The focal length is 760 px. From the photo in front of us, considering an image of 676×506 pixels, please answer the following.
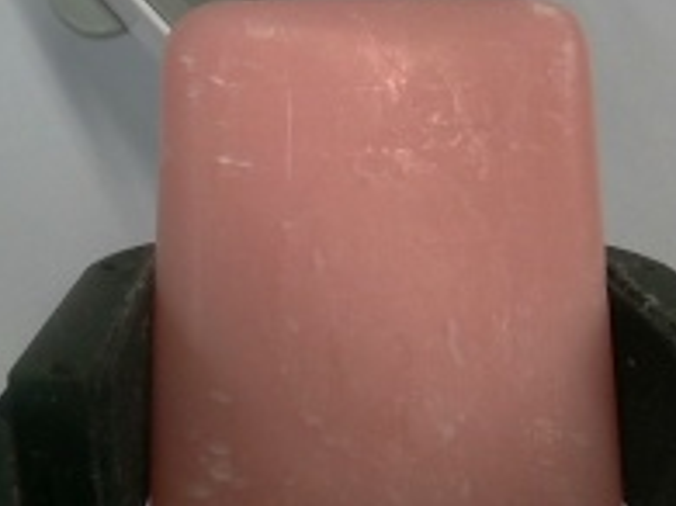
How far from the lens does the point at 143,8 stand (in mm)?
145

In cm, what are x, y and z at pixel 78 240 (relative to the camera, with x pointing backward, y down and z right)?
(-18.5, -0.3, -6.5)

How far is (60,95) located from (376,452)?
0.505ft

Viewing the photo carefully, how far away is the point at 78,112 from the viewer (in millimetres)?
196

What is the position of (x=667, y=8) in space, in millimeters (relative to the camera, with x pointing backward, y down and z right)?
(-208, -66, 89)

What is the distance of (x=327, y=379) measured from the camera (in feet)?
0.268

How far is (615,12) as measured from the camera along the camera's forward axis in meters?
0.208

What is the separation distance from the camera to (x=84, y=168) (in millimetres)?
191

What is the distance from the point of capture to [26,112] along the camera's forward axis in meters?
0.196

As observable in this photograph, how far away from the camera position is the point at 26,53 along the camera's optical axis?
0.201 meters

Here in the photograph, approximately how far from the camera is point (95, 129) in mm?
194

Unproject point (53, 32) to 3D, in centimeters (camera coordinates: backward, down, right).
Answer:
(-20.3, -6.0, -7.8)

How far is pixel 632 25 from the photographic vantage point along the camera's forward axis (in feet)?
0.678
